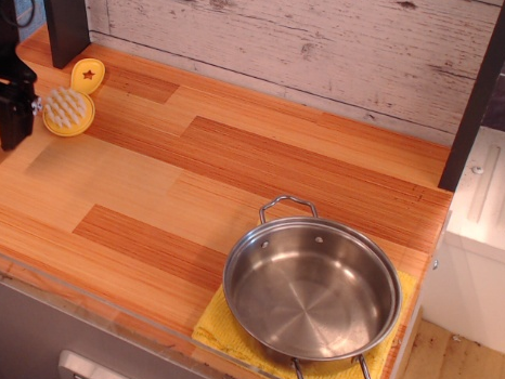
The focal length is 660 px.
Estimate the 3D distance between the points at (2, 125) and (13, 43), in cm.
5.7
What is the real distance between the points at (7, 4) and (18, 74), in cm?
4.8
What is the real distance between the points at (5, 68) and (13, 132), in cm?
4.6
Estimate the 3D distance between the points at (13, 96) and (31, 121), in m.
0.041
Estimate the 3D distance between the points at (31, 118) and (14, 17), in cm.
7.1
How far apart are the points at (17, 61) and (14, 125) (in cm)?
4.4
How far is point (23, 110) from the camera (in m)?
0.456
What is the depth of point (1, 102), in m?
0.442
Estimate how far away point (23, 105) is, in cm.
44.9
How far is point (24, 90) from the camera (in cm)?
44.8
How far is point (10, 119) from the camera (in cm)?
45.0
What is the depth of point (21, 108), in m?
0.452
